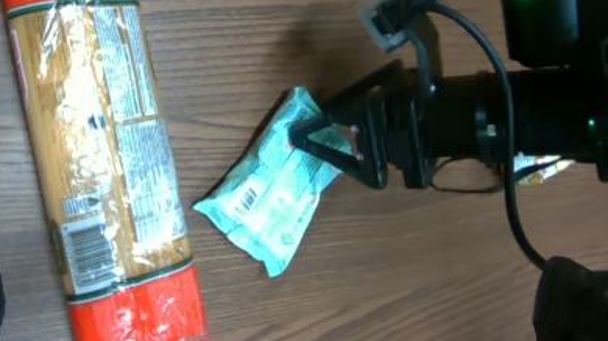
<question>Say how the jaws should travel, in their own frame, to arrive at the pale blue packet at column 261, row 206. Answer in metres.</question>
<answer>right: 0.001, down: 0.158, forward: 0.232</answer>
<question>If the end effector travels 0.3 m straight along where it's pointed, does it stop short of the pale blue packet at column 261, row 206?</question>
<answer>no</answer>
